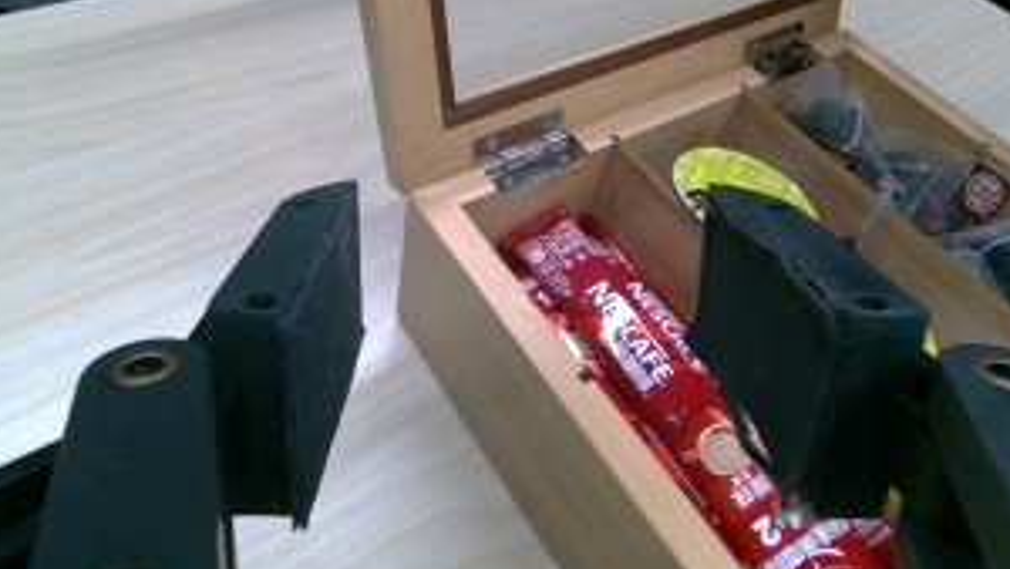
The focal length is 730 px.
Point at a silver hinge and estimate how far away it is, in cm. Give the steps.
Position in the image: (533, 146)
Opposite edges: (518, 127), (538, 177)
Size in the image = √((538 − 518)² + (177 − 127)²) = 54 px
True size ≈ 1.9 cm
Distance from the camera = focal length × true size ÷ size in the image = 730 × 1.9 ÷ 54 = 25.7 cm
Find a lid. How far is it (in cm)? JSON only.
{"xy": [567, 1], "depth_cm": 25.2}
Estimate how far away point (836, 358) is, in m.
0.072
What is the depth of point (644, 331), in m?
0.228
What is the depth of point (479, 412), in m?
0.248
